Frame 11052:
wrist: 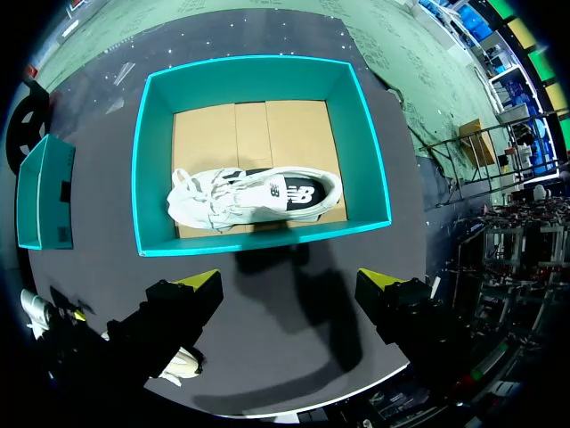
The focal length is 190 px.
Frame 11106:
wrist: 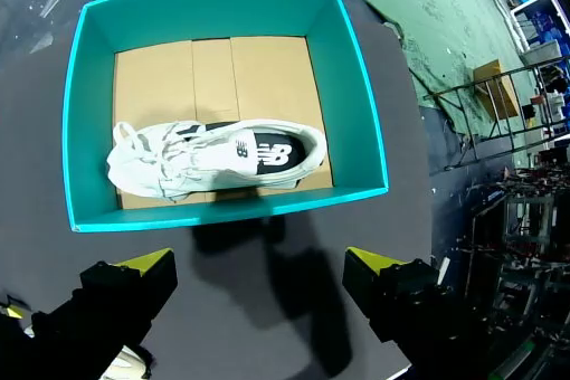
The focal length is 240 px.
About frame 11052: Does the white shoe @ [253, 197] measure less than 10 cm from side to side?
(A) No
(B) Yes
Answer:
(B)
